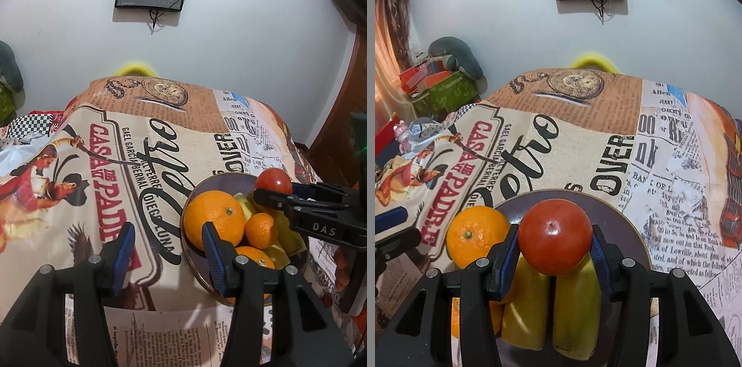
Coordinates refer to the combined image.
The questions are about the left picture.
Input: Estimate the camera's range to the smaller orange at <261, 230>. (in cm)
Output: 15.1 cm
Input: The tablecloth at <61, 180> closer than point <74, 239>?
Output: nope
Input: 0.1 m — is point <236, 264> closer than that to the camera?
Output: yep
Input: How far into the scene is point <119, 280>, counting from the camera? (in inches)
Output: 2.8 in
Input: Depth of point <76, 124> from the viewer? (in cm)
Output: 23.1 cm
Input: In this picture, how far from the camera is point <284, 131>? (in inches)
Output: 19.5 in
